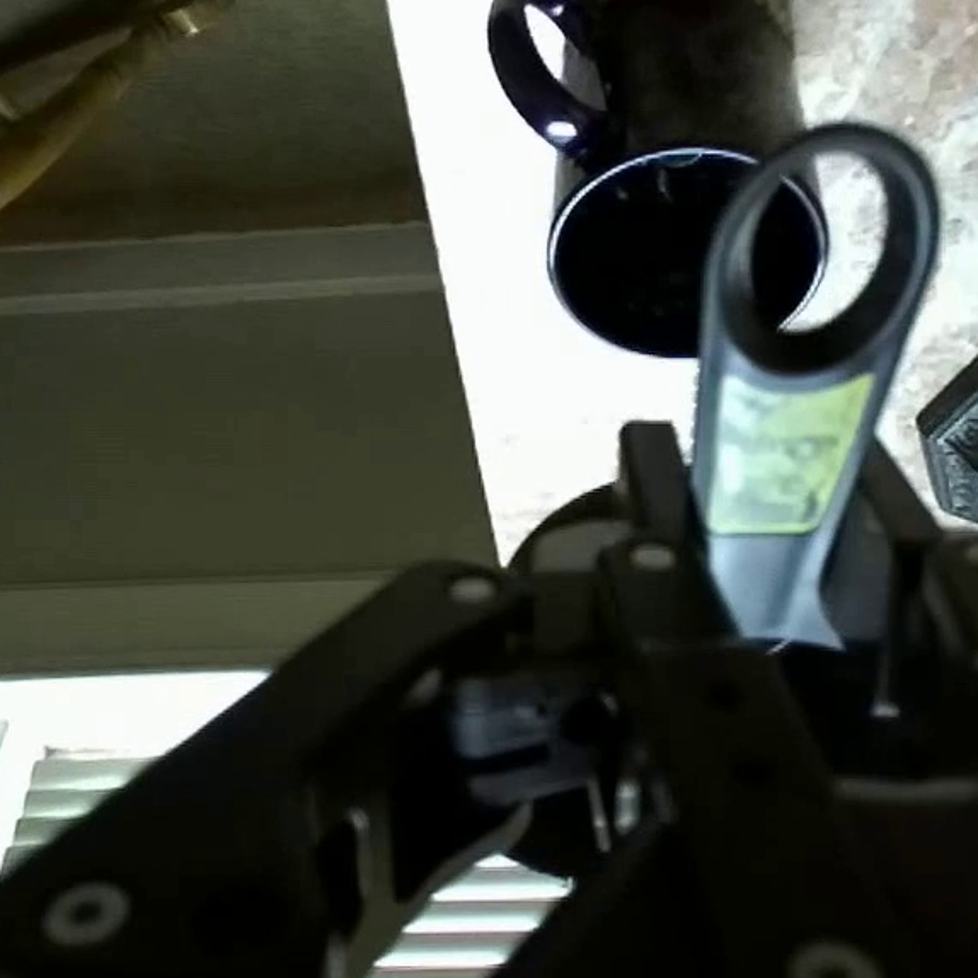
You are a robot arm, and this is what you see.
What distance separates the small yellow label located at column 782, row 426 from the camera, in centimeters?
13.7
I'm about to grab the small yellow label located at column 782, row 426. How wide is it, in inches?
0.6
